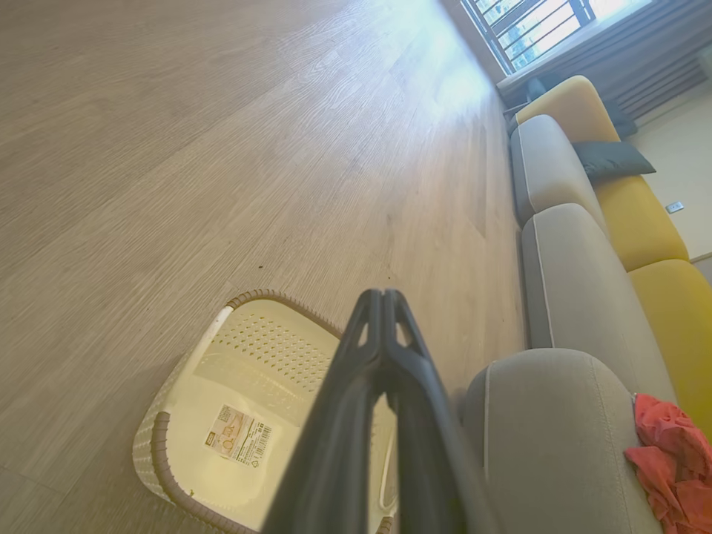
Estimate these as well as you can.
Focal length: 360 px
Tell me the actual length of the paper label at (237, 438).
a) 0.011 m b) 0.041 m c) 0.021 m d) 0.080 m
d

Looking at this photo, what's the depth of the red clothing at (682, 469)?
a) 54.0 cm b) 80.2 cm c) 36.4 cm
a

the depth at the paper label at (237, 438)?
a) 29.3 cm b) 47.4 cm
b

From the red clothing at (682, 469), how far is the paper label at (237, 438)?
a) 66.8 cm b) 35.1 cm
a

